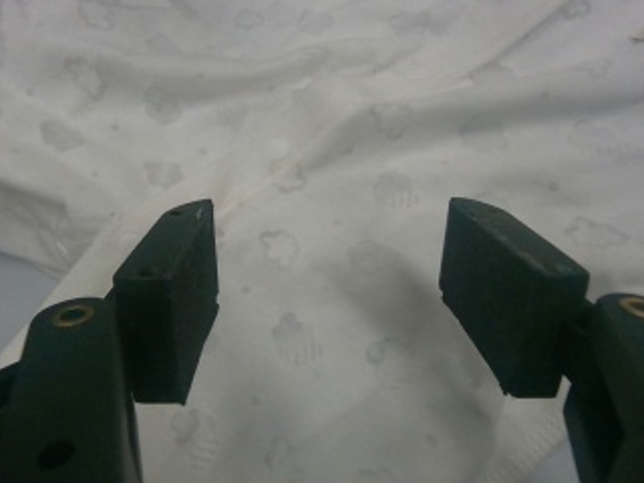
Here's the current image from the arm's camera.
### which of pixel (141, 145) and pixel (592, 282) does the camera see from farther away
Pixel (141, 145)

### Pixel (331, 178): how much farther than pixel (477, 226)?
Approximately 8cm

### Which is farther from the spot the photo was taken from, pixel (79, 262) or pixel (121, 371)?
Pixel (79, 262)

### Let me know the depth of pixel (15, 268).
Approximately 18cm

### Give an estimate of the distance between pixel (477, 226) and pixel (121, 371).
Approximately 7cm

